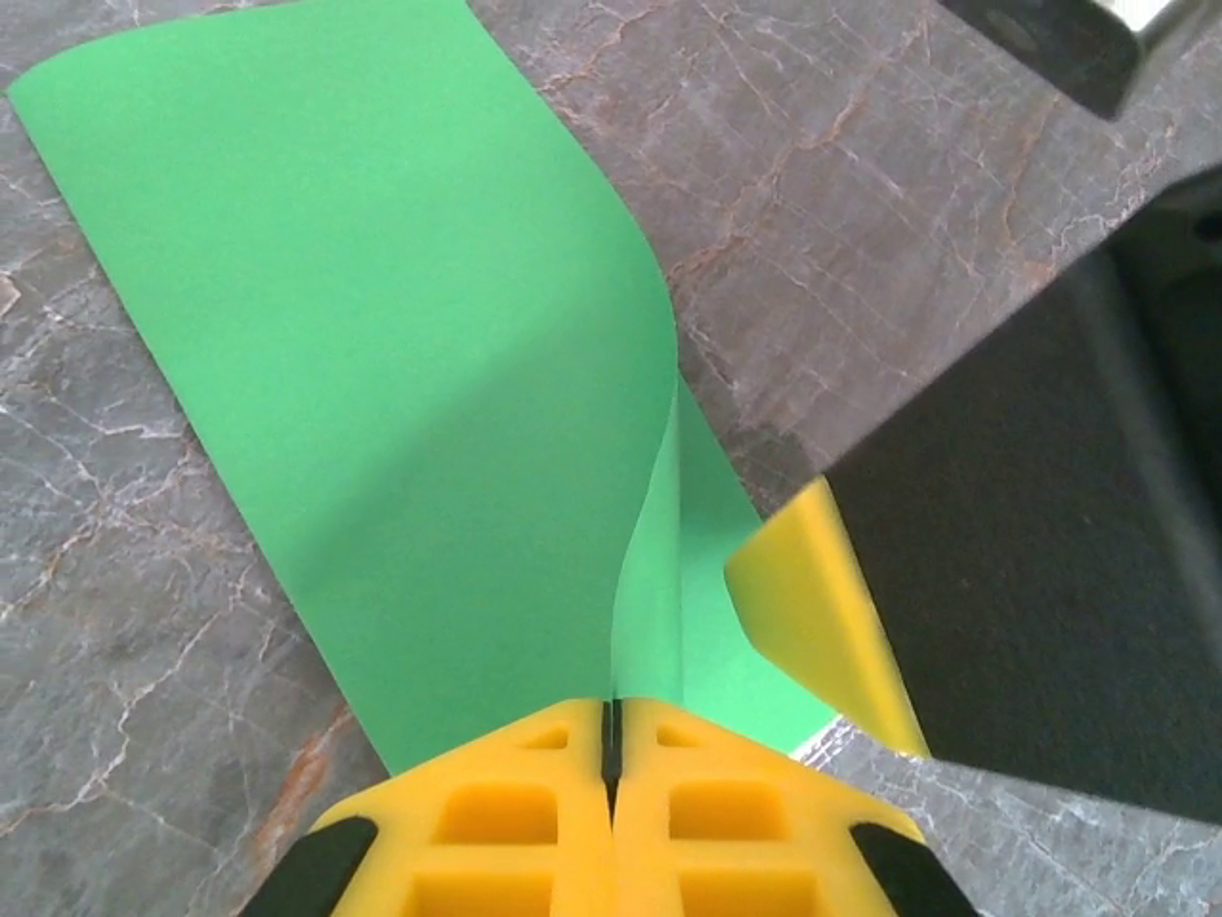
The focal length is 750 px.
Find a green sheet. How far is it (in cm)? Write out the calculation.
Position in the image: (396, 300)
Edges: (239, 505), (657, 270)
Apparent size = sqrt((657 - 239)^2 + (505 - 270)^2) = 480 px
Real size ≈ 10.2 cm
Distance from the camera = focal length * real size / apparent size = 750 * 10.2 / 480 = 15.9 cm
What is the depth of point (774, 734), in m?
0.160
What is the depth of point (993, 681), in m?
0.082
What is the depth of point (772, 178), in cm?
19.1
